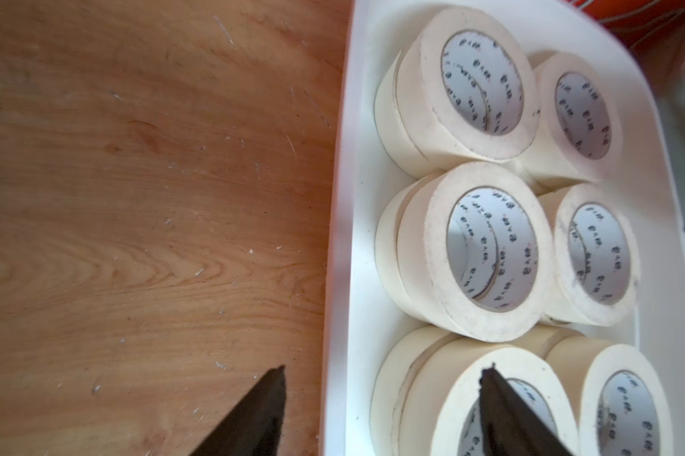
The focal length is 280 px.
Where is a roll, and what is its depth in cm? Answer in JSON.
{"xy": [473, 238], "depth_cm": 24.1}
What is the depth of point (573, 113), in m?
0.29
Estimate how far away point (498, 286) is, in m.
0.22
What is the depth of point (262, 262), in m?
0.20
